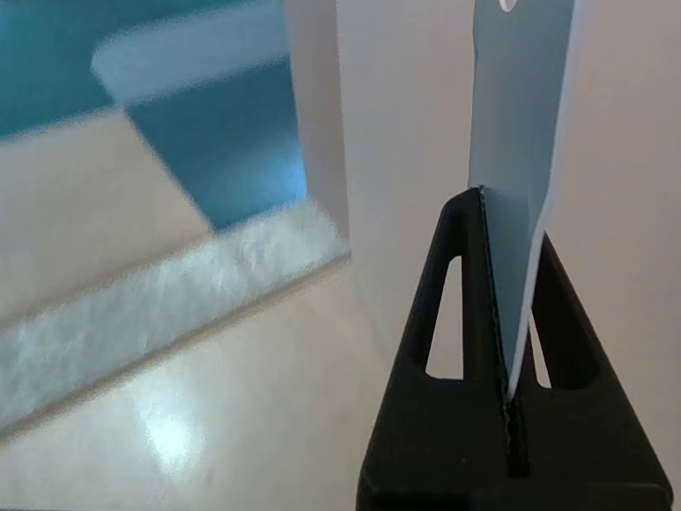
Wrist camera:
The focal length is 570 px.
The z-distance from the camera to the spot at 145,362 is 117.6 cm.
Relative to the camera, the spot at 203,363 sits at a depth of 117.2 cm.
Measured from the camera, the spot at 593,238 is 33.7 cm away.
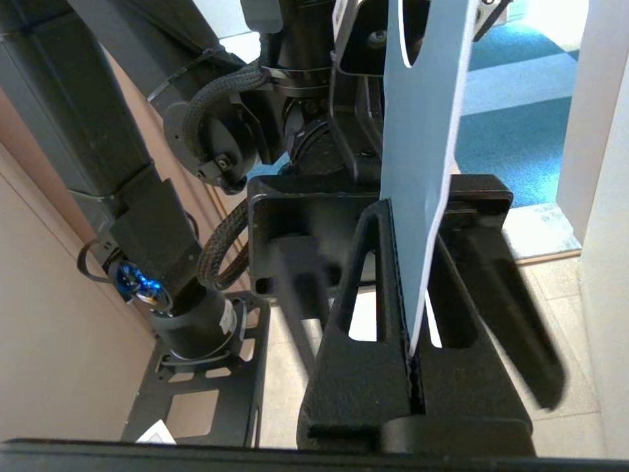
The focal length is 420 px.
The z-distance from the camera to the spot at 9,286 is 77.6 cm.
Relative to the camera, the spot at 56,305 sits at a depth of 86.4 cm.
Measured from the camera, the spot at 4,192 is 80.1 cm away.
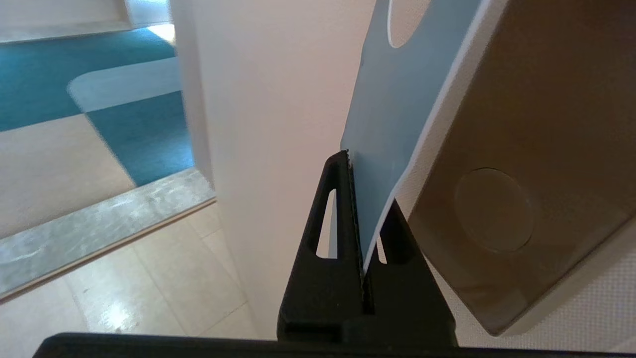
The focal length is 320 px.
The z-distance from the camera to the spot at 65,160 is 134.8 cm.
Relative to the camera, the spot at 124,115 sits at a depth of 164.0 cm.
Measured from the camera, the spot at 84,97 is 171.8 cm away.
